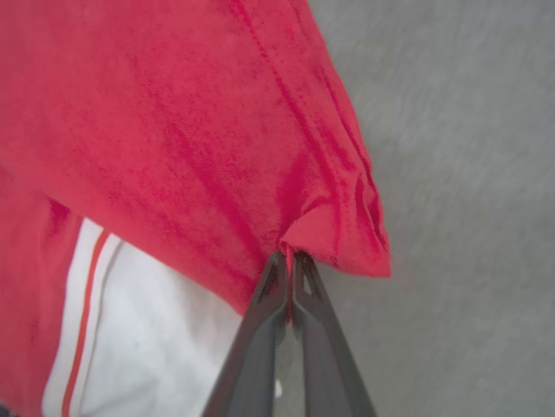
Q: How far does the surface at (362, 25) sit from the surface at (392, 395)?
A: ~16.2 cm
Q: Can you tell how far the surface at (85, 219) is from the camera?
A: ~11.8 cm
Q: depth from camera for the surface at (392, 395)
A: ~13.3 cm
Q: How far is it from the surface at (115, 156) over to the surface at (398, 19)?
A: ~12.1 cm
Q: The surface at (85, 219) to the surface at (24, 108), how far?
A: ~4.9 cm
